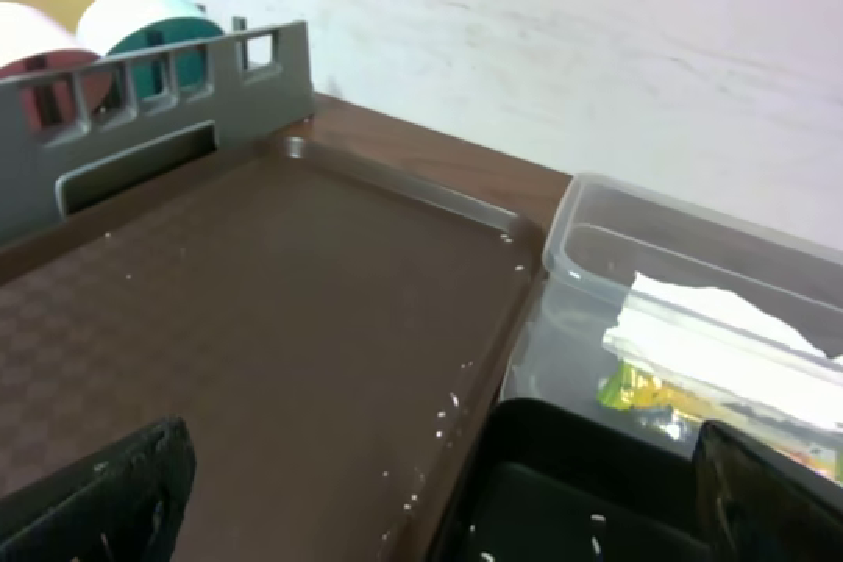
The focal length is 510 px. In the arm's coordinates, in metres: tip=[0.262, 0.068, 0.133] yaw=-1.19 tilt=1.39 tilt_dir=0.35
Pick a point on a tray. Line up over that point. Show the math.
Tray: pixel (222, 313)
Going straight down, the gripper lands: below the image
Gap right in the image ≈ -0.115 m
Gap up in the image ≈ 0.181 m
Image right, in the arm's axes = (cos(yaw), sin(yaw)) = (cos(-1.19), sin(-1.19)) = (0.372, -0.928)
Image up, in the arm's axes = (-sin(yaw), cos(yaw)) = (0.928, 0.372)
Move = gap right · image right + gap up · image up = -0.115 · (0.372, -0.928) + 0.181 · (0.928, 0.372) = (0.125, 0.174) m
Target = tip + move = (0.262, 0.068) + (0.125, 0.174) = (0.387, 0.242) m
Length of the move = √(0.125² + 0.174²) = 0.214 m
Lined up before moving (within 0.02 m)? 0.214 ≥ 0.02, so no
